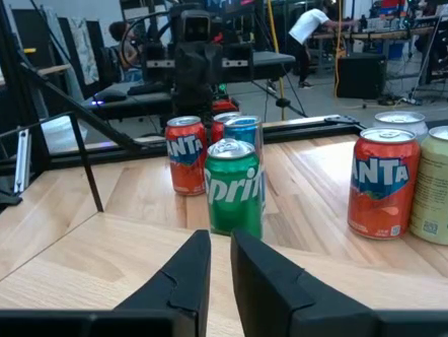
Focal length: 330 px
need to line the fingers up with the green Sprite can @ (232, 188), which way, left or right?
A) left B) right
B)
What's the approach distance from the fingertips to the green Sprite can @ (232, 188)?
A) 22.6 centimeters B) 15.0 centimeters C) 34.3 centimeters
A)
